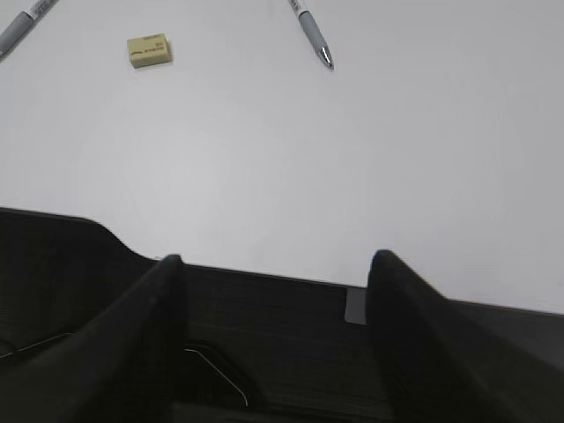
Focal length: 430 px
Before grasping the eraser seen at (147, 50), what lateral and vertical alignment move is needed (centimetres)? Leave out the unit. Count right and up as positive.
[-10.4, 3.3]
How far must the end effector move forward until its tips are level with the pen seen at (302, 12) (centimetres)? Leave out the unit.
30.8
The pen seen at (302, 12) is to the right of the end effector, true?
Yes
Along the gripper's pointing direction, how far is the fingertip plane from the eraser seen at (147, 50) (centimetres)? Leave out the unit.
28.0
